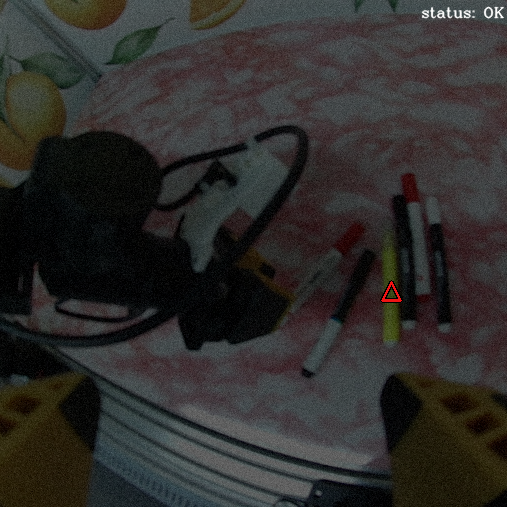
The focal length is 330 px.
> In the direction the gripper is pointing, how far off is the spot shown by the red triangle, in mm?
184 mm
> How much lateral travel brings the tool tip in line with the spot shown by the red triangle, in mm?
right by 146 mm
